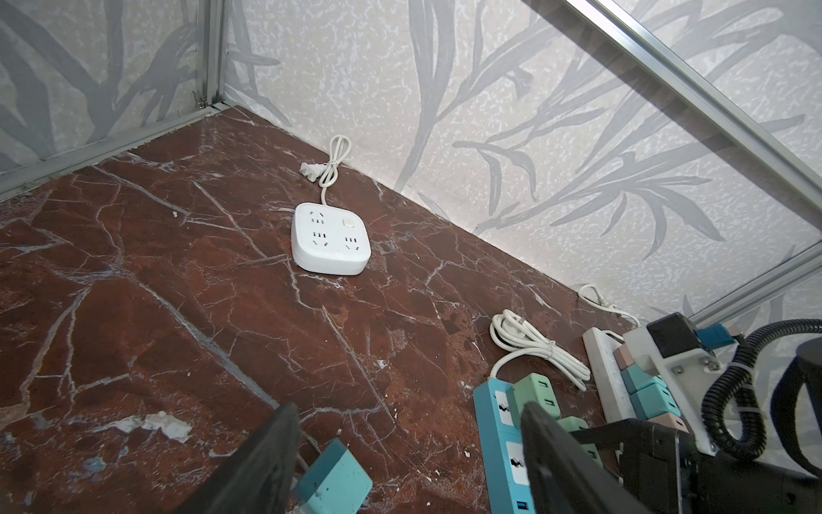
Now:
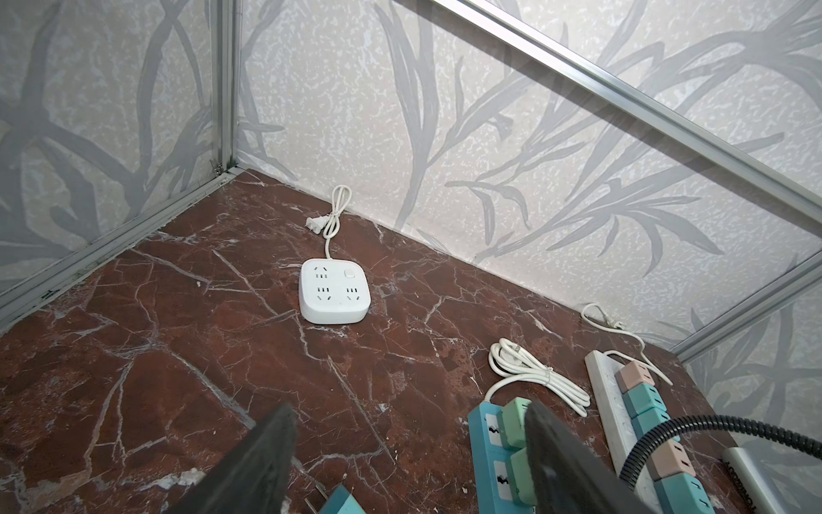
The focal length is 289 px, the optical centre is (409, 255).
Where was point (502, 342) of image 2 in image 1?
[506, 313]
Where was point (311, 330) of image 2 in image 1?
[304, 277]
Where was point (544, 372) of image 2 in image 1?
[547, 345]
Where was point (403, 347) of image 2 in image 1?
[403, 305]
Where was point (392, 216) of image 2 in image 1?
[393, 176]
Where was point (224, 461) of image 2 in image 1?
on the gripper
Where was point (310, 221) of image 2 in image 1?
[305, 167]
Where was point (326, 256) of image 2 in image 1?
[323, 204]
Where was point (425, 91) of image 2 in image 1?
[441, 32]
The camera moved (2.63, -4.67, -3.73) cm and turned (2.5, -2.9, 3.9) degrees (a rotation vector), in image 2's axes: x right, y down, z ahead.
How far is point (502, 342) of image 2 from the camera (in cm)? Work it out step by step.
In image 1: (506, 313)
Lens distortion: small
Corrected for the turn = (506, 313) rotated by (-2.5, 2.9, -3.9) degrees = (528, 320)
Shift in x = 528 − 502 = 26 px
Pixels from centre = 528 − 409 = 119 px
Depth = (focal length × move right − pixels from centre × move ahead) ÷ shift = (289 × 2.63 − 119 × (-3.73)) ÷ 26 = (760.07 − (-443.87)) ÷ 26 = 1203.94 ÷ 26 = 46.3 cm
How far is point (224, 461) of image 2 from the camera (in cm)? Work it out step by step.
In image 1: it moves with the camera, so can't triangulate
Depth by eye ≈ 6.9 cm
